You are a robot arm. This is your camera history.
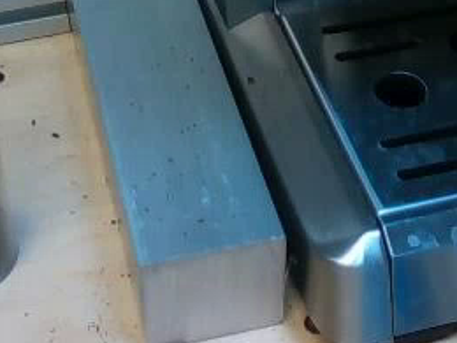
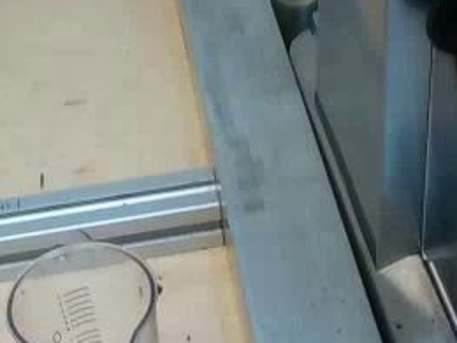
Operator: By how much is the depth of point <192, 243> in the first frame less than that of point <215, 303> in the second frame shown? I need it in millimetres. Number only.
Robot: 158
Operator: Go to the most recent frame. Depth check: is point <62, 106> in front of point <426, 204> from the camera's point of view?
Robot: No.
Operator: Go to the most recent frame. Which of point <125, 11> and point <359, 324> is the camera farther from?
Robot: point <125, 11>
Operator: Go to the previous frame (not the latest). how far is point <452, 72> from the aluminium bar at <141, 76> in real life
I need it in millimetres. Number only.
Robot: 115
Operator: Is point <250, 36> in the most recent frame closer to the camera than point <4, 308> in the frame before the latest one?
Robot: No.
